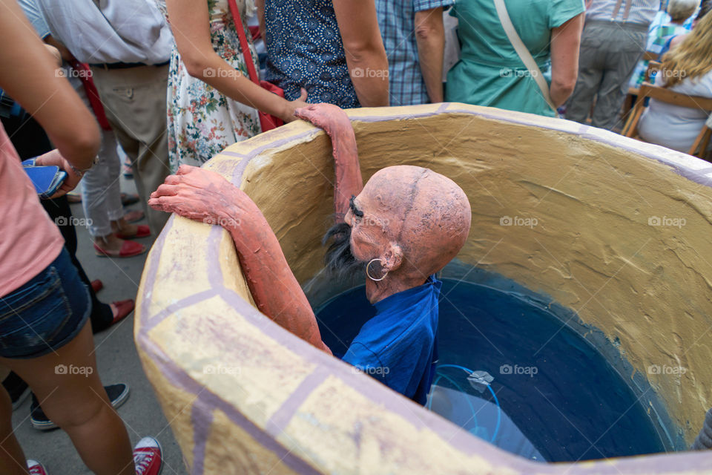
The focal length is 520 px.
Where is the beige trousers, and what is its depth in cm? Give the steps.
Location: (139, 125)
Edges: (127, 69), (159, 231)
Size in the image = √((159 - 127)² + (231 - 69)²) = 165 px
True size ≈ 71.2 cm
Distance from the camera = focal length × true size / size in the image = 520 × 71.2 / 165 = 224.4 cm
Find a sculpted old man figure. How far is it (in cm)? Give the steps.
Location: (360, 242)
Edges: (182, 166), (437, 297)
Size in the image = √((437 - 182)² + (297 - 166)²) = 287 px
True size ≈ 71.6 cm
Distance from the camera = focal length × true size / size in the image = 520 × 71.6 / 287 = 129.7 cm
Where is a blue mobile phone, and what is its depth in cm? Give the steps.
Location: (44, 177)
Edges: (22, 162), (58, 187)
Size in the image = √((58 - 22)² + (187 - 162)²) = 44 px
True size ≈ 11.3 cm
Distance from the camera = focal length × true size / size in the image = 520 × 11.3 / 44 = 133.5 cm
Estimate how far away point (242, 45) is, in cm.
170.7
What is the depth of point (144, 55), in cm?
204.5
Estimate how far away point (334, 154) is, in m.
1.760
